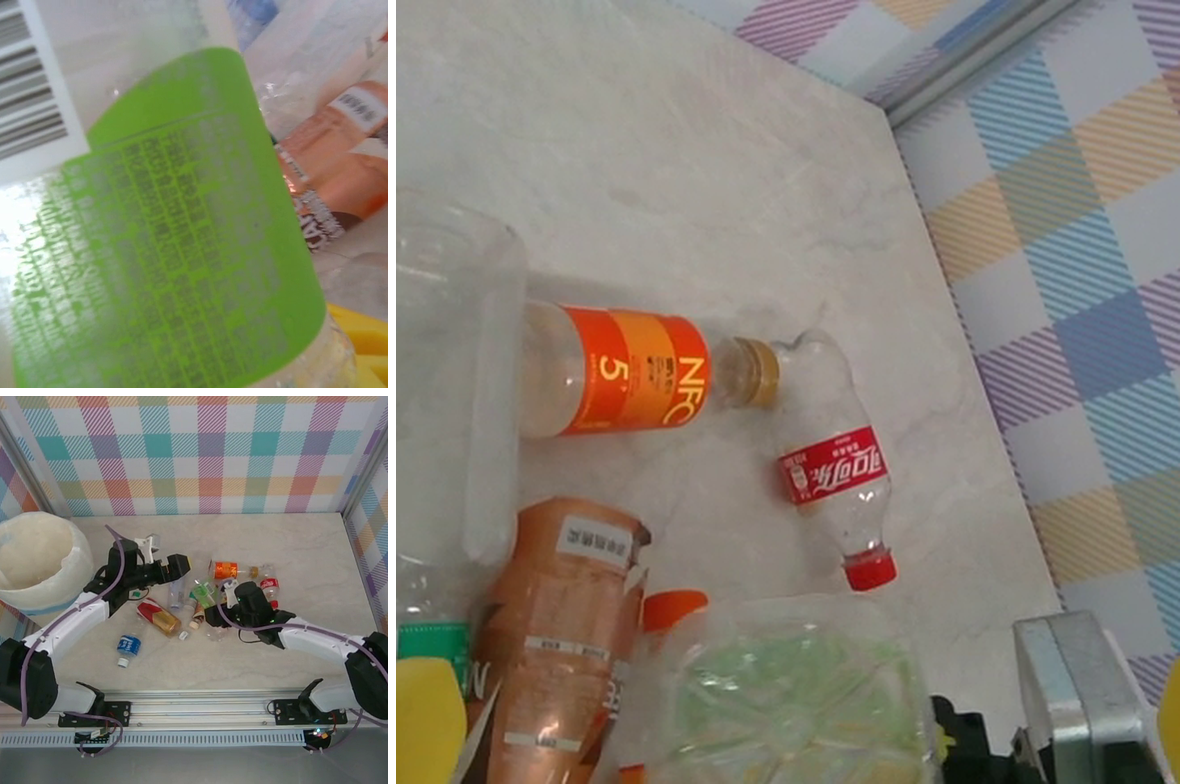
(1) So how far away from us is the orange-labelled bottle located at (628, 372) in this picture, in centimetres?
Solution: Approx. 30.4 centimeters
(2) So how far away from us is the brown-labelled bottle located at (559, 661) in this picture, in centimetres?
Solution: Approx. 24.1 centimeters
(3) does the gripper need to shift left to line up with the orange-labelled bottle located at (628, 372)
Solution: Yep
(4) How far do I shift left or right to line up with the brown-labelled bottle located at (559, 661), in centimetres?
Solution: Left 8.5 centimeters
